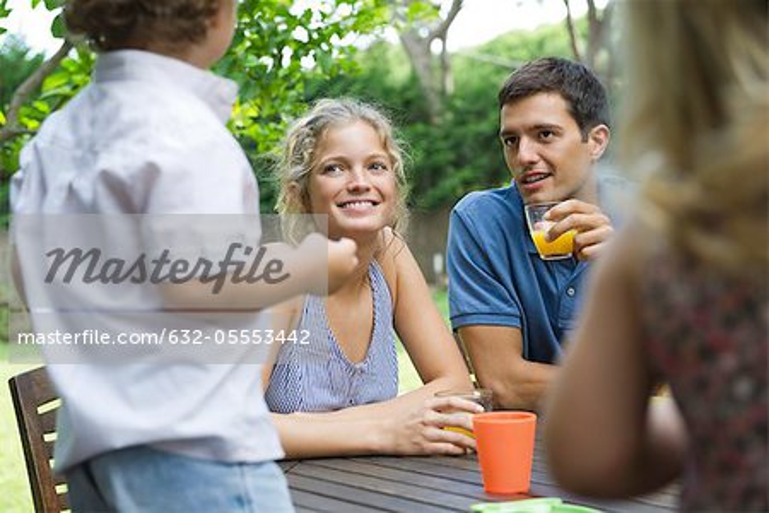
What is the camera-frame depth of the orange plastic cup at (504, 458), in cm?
167.6
